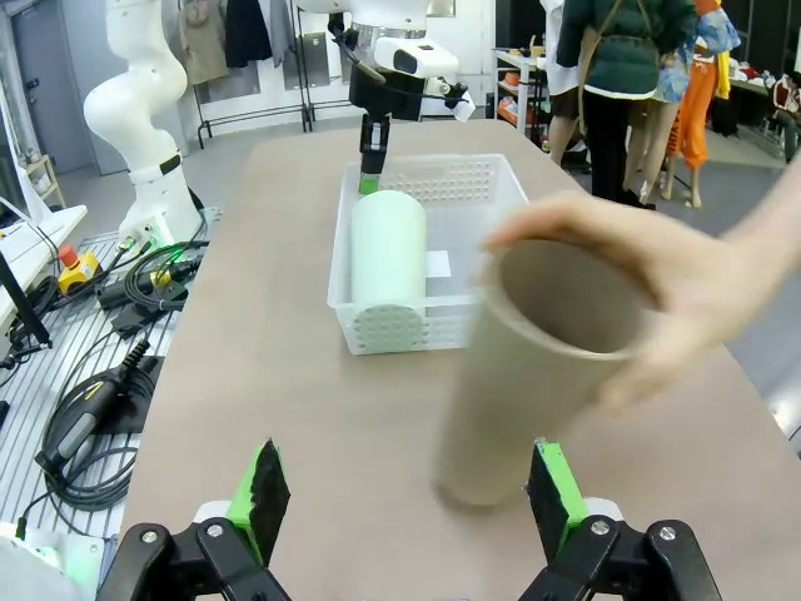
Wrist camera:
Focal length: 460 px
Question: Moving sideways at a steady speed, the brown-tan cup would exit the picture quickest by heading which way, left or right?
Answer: Right

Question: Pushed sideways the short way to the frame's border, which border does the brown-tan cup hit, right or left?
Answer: Right

